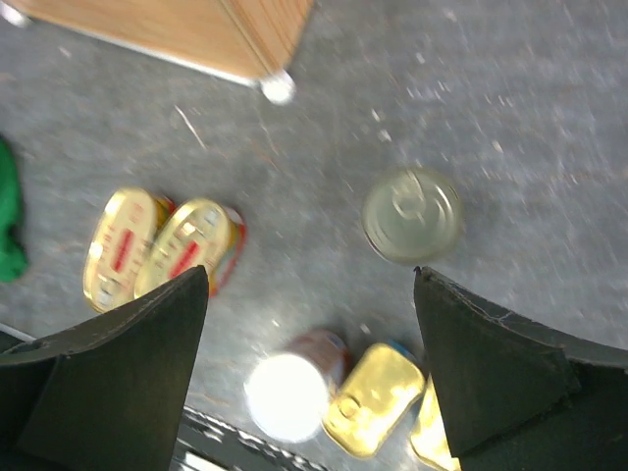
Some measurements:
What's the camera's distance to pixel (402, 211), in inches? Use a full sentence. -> The range from the camera to pixel (402, 211) is 11.5 inches.
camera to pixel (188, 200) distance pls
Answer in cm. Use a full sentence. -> The estimated depth of pixel (188, 200) from the camera is 45.3 centimetres.
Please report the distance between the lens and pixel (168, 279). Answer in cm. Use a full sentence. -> Pixel (168, 279) lies at roughly 40.8 centimetres from the camera.
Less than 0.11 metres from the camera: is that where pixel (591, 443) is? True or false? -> True
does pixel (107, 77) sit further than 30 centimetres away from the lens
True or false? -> True
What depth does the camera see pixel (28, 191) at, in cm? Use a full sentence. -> The range from the camera to pixel (28, 191) is 51.3 centimetres.
